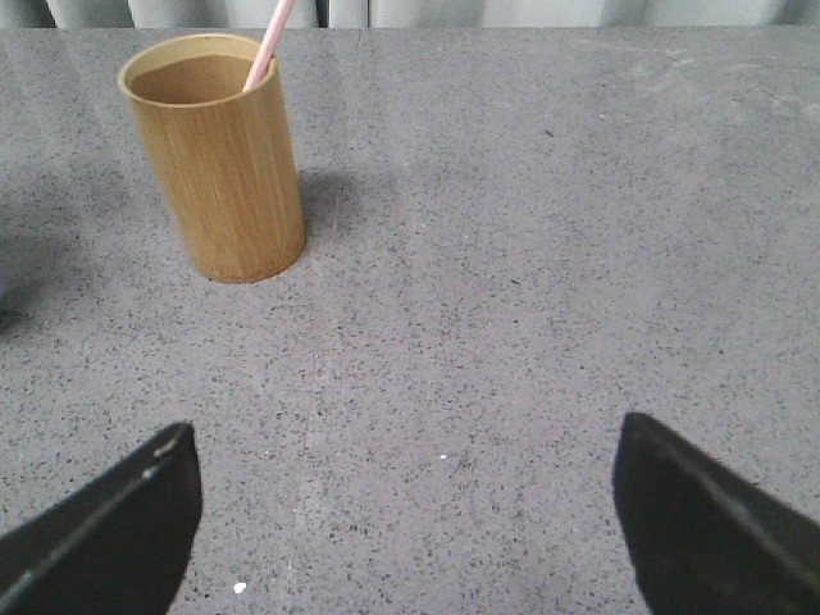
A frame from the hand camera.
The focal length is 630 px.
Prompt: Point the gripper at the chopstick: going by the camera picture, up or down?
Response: Up

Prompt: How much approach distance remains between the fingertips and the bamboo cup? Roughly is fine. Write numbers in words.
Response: Twenty-four centimetres

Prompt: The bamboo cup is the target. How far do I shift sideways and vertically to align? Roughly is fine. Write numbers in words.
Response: Left: ten centimetres; up: one centimetre

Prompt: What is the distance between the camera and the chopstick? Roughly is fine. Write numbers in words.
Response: Thirty-four centimetres

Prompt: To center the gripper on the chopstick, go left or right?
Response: Left

